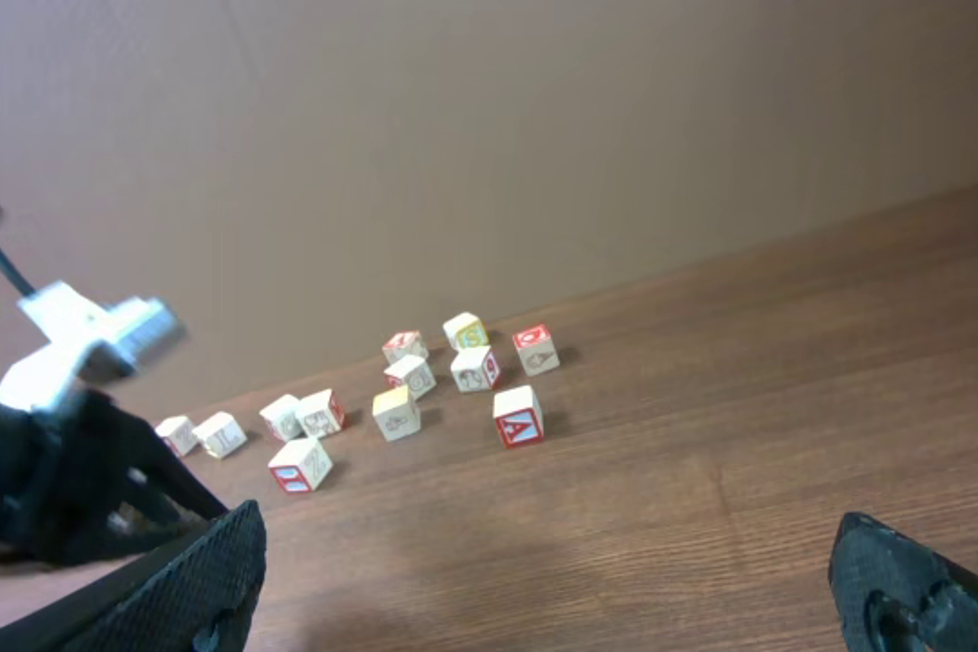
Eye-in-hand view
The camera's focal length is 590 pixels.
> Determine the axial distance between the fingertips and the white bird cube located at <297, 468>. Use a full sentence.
The approach depth from the fingertips to the white bird cube located at <297, 468> is about 28.8 centimeters.
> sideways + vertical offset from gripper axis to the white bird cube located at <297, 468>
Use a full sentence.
The alignment correction needed for the white bird cube located at <297, 468> in the tool frame is 19.4 centimeters to the left and 21.5 centimeters down.
